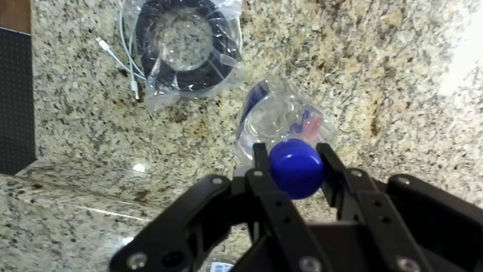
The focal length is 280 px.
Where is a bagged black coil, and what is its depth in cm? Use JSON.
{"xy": [185, 81], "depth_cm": 37.1}
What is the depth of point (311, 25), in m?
0.368
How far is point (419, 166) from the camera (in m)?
0.447
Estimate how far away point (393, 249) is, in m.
0.076
